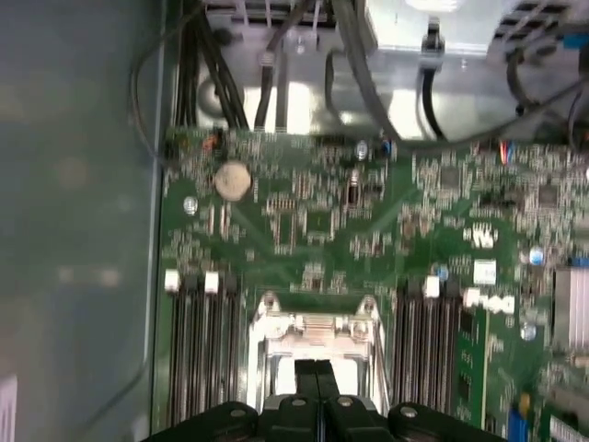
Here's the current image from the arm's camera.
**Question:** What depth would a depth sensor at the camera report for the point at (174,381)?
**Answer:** Depth: 20.0 cm.

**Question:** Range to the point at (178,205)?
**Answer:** Maybe 20.4 cm.

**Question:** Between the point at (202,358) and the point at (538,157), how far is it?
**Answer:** approx 22.3 cm

